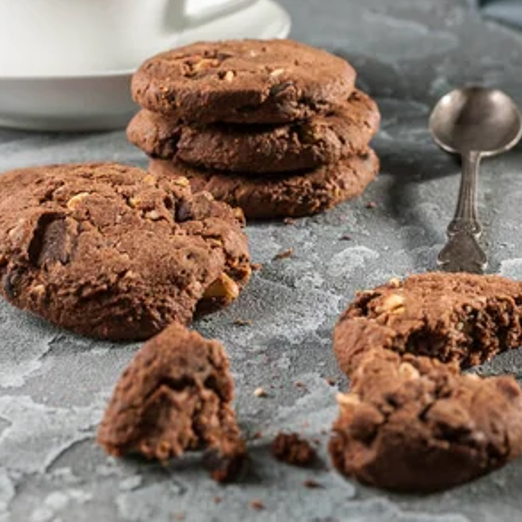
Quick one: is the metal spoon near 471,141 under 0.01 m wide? No
